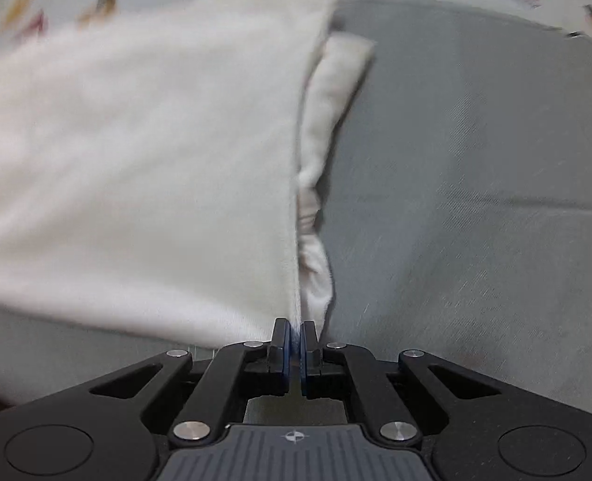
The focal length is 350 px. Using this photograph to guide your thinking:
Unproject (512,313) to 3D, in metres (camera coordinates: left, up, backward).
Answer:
(-0.133, -0.044, -0.183)

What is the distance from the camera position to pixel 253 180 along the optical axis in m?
0.181

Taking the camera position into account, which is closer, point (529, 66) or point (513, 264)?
point (513, 264)

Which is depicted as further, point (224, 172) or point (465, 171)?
point (465, 171)

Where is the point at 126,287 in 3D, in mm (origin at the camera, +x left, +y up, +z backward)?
(91, -25, -173)

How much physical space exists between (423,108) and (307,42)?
0.313ft

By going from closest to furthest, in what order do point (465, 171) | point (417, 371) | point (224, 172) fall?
point (417, 371)
point (224, 172)
point (465, 171)

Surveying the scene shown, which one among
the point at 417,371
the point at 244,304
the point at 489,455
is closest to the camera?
the point at 489,455

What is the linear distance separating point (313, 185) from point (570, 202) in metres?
0.190

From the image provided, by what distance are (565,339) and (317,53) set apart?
0.259 metres

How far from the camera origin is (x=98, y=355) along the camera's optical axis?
0.192m

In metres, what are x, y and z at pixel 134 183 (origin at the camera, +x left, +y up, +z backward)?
(0.100, 0.036, -0.201)

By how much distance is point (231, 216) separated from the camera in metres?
0.177

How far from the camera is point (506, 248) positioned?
0.194 metres

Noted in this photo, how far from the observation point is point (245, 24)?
240 mm

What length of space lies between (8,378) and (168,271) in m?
0.191

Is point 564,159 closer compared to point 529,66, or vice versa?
point 564,159

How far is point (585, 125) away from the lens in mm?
213

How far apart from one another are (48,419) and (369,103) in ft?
0.795

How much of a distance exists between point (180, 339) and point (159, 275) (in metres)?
0.036

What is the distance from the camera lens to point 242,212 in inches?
6.95

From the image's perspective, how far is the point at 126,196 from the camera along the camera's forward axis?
0.197m

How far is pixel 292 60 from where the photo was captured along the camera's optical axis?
0.737 feet
